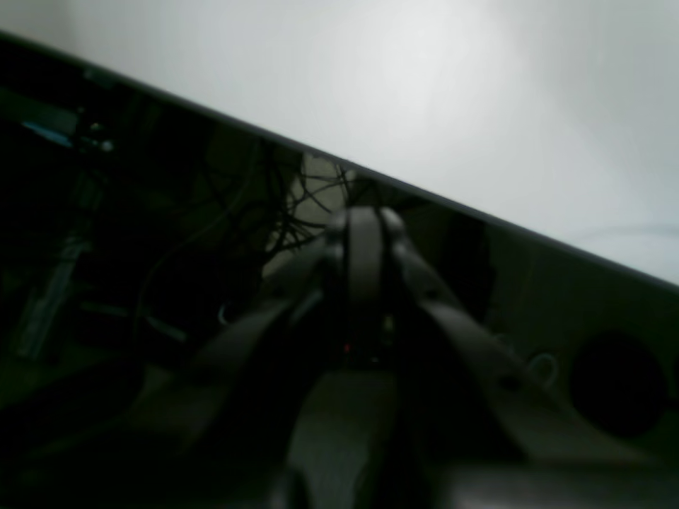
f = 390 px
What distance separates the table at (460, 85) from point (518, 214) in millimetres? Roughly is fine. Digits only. 59
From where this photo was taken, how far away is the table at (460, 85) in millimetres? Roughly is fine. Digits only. 160
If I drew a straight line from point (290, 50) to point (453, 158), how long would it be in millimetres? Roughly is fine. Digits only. 80
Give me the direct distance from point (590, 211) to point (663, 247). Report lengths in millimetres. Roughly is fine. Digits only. 35
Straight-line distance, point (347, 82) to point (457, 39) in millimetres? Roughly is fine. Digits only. 52
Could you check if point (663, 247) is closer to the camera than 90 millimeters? no
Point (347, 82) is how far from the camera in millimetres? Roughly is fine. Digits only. 158
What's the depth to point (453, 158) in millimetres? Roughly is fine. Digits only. 157
